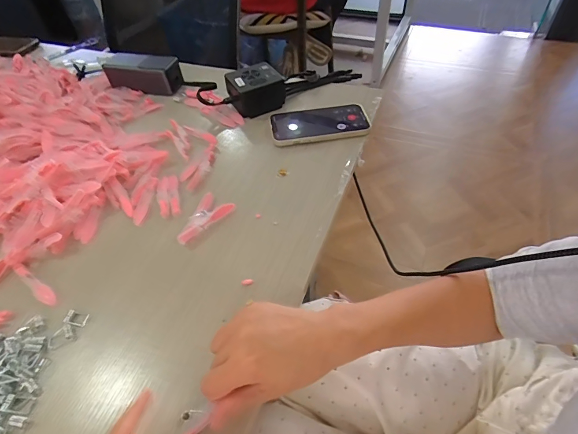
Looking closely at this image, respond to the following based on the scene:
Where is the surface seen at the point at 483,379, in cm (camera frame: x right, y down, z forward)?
(22.5, 18.7, 41.2)

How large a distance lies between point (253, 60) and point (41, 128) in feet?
5.017

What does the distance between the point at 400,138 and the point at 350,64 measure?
85.3 centimetres

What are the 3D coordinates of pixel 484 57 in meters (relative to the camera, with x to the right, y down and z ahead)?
(1.242, -1.010, 2.217)

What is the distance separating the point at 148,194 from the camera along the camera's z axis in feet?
1.498

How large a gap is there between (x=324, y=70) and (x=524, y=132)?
1051mm

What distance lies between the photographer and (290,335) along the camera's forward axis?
0.928 feet

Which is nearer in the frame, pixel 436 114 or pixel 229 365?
pixel 229 365

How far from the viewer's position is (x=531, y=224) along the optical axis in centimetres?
135.3

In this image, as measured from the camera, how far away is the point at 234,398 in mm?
274

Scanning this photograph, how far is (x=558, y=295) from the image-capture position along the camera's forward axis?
0.873ft

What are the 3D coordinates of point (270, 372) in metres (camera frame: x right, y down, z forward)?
(-0.014, 0.117, 0.269)

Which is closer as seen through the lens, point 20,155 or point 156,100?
point 20,155

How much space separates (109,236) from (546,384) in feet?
1.711

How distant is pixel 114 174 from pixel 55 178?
71 mm

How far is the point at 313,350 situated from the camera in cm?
28.1

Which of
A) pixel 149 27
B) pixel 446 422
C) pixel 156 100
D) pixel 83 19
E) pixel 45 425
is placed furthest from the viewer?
pixel 83 19

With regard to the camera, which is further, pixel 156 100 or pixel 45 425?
pixel 156 100

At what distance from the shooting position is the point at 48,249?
16.00 inches

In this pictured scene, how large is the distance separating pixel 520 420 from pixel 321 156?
0.387 metres

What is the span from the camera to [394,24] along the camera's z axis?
2.505 meters

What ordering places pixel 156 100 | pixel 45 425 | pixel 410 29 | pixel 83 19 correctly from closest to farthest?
pixel 45 425 → pixel 156 100 → pixel 83 19 → pixel 410 29

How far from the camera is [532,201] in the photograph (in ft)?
4.657
